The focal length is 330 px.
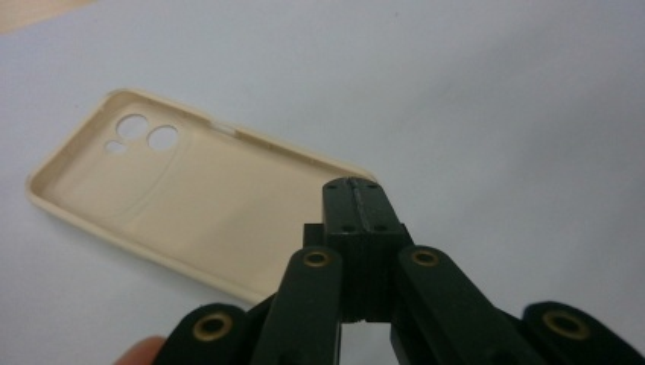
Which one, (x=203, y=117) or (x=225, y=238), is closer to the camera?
(x=225, y=238)

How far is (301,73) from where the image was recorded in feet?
0.743

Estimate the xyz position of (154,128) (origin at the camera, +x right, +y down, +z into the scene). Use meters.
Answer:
(-0.100, -0.033, 0.197)

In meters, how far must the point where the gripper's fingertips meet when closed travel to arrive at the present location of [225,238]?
0.081

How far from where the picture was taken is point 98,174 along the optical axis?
7.08 inches

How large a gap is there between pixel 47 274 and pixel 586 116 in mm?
324

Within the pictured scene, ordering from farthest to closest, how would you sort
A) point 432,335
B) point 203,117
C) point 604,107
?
1. point 604,107
2. point 203,117
3. point 432,335

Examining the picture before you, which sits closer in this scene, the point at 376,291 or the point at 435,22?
the point at 376,291

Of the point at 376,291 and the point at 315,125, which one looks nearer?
the point at 376,291

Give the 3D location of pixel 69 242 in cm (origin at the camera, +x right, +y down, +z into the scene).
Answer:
(-12.5, 2.9, 16.1)

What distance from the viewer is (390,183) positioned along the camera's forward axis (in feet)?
0.616

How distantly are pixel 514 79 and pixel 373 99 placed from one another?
4.14 inches

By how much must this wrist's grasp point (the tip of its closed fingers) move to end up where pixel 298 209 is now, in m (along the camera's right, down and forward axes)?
(-0.022, 0.007, 0.063)

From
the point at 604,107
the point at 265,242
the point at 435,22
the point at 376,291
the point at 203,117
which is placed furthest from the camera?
the point at 435,22

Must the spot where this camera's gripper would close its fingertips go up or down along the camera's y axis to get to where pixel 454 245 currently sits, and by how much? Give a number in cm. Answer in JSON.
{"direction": "down", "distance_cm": 2.5}

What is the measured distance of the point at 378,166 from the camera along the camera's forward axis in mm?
193

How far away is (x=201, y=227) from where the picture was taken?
168 millimetres

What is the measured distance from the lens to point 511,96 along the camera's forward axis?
8.85 inches

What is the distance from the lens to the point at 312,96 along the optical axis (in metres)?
0.217

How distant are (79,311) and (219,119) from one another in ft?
0.388

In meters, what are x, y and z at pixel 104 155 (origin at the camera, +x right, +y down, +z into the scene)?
(-0.123, -0.015, 0.186)

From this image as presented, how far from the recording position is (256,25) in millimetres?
250

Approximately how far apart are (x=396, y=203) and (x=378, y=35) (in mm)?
140

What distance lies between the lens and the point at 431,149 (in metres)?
0.201

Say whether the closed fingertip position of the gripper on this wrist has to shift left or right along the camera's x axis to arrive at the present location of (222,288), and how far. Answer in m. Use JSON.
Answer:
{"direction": "left", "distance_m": 0.056}

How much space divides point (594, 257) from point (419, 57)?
0.164 m
